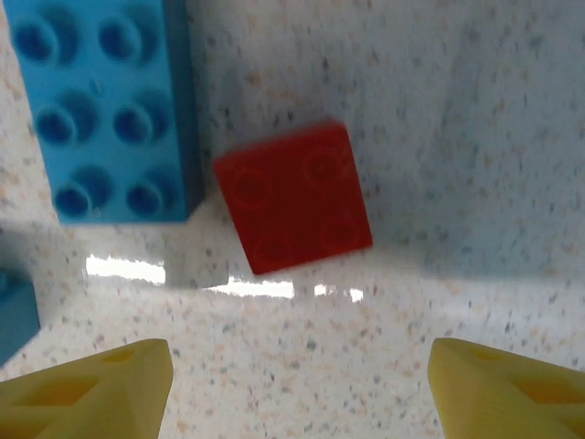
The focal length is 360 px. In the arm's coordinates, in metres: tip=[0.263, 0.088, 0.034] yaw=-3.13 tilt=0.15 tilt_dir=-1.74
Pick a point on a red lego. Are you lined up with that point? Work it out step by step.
Red lego: pixel (291, 189)
Where the gripper would land: (296, 305)
Gap right in the picture ≈ 0.000 m
Gap up in the picture ≈ 0.044 m
Picture right, in the arm's axes = (cos(yaw), sin(yaw)) = (cos(-3.13), sin(-3.13)) = (-1.000, -0.012)
Picture up, in the arm's axes = (-sin(yaw), cos(yaw)) = (0.012, -1.000)
Move = gap right × picture right + gap up × picture up = 0.000 × (-1.000, -0.012) + 0.044 × (0.012, -1.000) = (0.001, -0.044) m
Goal = tip + move = (0.263, 0.088) + (0.001, -0.044) = (0.264, 0.044) m
Length of the move = √(0.001² + (-0.044)²) = 0.044 m
Lined up (within 0.02 m)? 0.044 ≥ 0.02, so no
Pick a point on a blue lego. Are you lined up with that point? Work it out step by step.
Blue lego: pixel (106, 63)
Where the gripper would land: (296, 305)
Gap right in the picture ≈ -0.038 m
Gap up in the picture ≈ 0.071 m
Picture right, in the arm's axes = (cos(yaw), sin(yaw)) = (cos(-3.13), sin(-3.13)) = (-1.000, -0.012)
Picture up, in the arm's axes = (-sin(yaw), cos(yaw)) = (0.012, -1.000)
Move = gap right × picture right + gap up × picture up = -0.038 × (-1.000, -0.012) + 0.071 × (0.012, -1.000) = (0.039, -0.071) m
Goal = tip + move = (0.263, 0.088) + (0.039, -0.071) = (0.302, 0.017) m
Length of the move = √(0.039² + (-0.071)²) = 0.081 m
Lined up (within 0.02 m)? 0.081 ≥ 0.02, so no
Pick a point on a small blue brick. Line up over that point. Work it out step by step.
Small blue brick: pixel (19, 315)
Where the gripper would land: (296, 305)
Gap right in the picture ≈ -0.084 m
Gap up in the picture ≈ 0.003 m
Picture right, in the arm's axes = (cos(yaw), sin(yaw)) = (cos(-3.13), sin(-3.13)) = (-1.000, -0.012)
Picture up, in the arm's axes = (-sin(yaw), cos(yaw)) = (0.012, -1.000)
Move = gap right × picture right + gap up × picture up = -0.084 × (-1.000, -0.012) + 0.003 × (0.012, -1.000) = (0.084, -0.002) m
Goal = tip + move = (0.263, 0.088) + (0.084, -0.002) = (0.347, 0.086) m
Length of the move = √(0.084² + (-0.002)²) = 0.084 m
Lined up before moving (within 0.02 m)? 0.084 ≥ 0.02, so no
